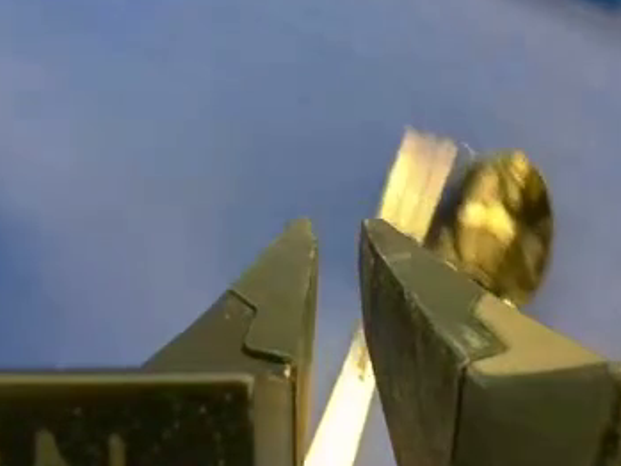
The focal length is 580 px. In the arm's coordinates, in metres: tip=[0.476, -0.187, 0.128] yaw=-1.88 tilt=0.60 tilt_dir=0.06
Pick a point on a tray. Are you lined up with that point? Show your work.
Tray: pixel (129, 48)
Going straight down, the gripper lands at: (402, 262)
Offset right in the image ≈ -0.132 m
Offset up in the image ≈ 0.106 m
Image right, in the arm's axes = (cos(yaw), sin(yaw)) = (cos(-1.88), sin(-1.88)) = (-0.304, -0.953)
Image up, in the arm's axes = (-sin(yaw), cos(yaw)) = (0.953, -0.304)
Move = offset right × image right + offset up × image up = -0.132 × (-0.304, -0.953) + 0.106 × (0.953, -0.304) = (0.141, 0.094) m
New position = tip + move = (0.476, -0.187) + (0.141, 0.094) = (0.617, -0.093) m
Distance to move = √(0.141² + 0.094²) = 0.169 m
Lined up (within 0.02 m)? 0.169 ≥ 0.02, so no
